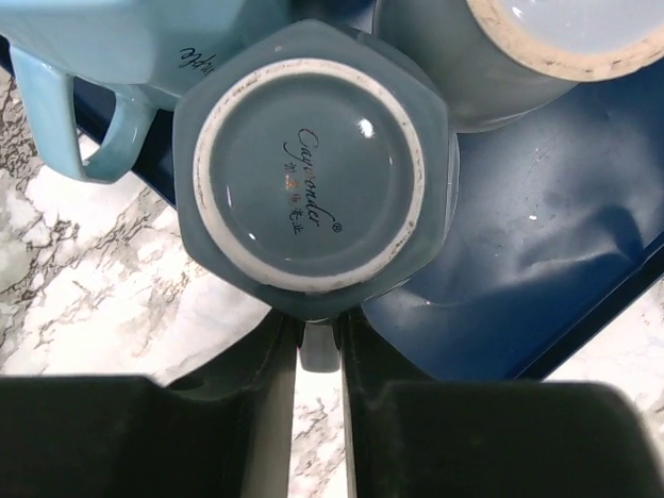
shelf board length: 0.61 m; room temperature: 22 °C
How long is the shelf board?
The shelf board is 0.61 m long.

In terms of depth, which comes first from the camera: the dark teal six-sided mug at (309, 183) or the blue tray at (548, 259)?
dark teal six-sided mug

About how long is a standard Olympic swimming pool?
A standard Olympic swimming pool is 50 metres long.

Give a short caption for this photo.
Gripper holding an upside-down cup

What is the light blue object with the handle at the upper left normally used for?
Holding hot drinks

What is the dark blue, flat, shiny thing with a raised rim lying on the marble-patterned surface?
A tray

